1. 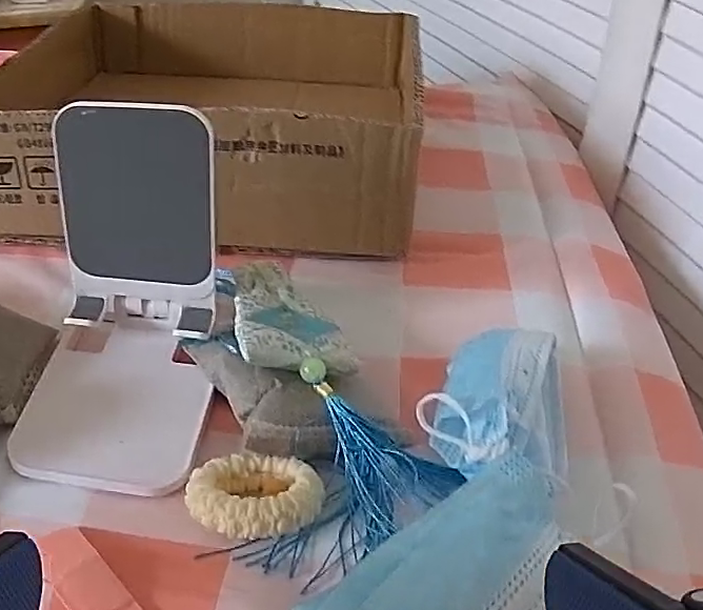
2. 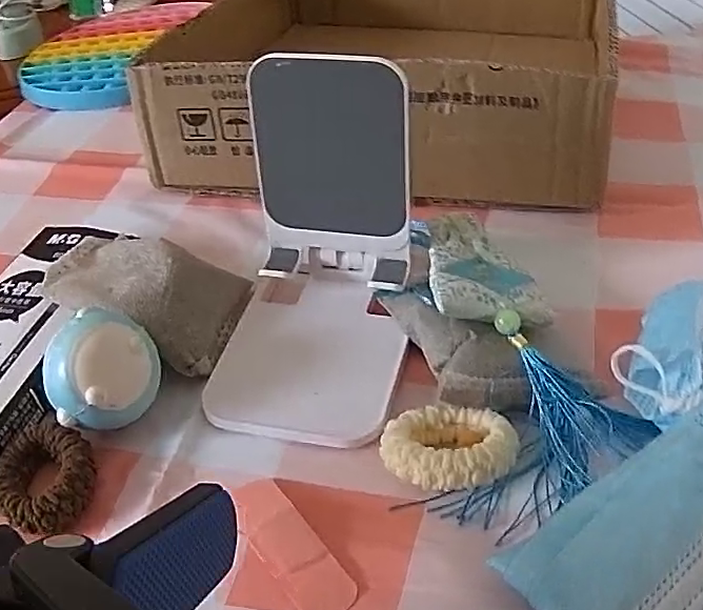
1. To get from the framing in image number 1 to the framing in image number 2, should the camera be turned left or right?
left
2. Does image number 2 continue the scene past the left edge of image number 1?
yes
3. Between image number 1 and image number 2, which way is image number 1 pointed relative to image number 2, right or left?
right
